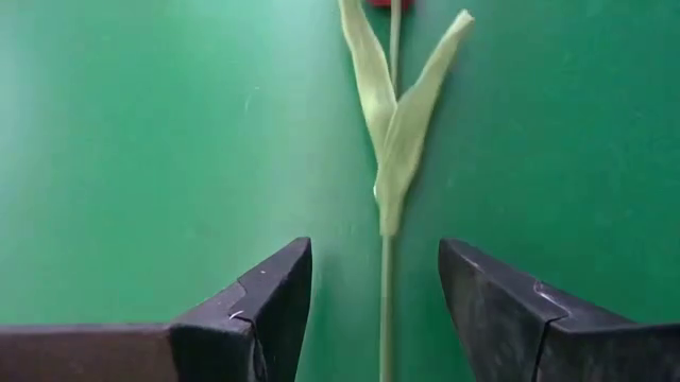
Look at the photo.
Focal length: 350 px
The gap between the jaw tips and the green stem @ 388,272 is about 1.8 centimetres.
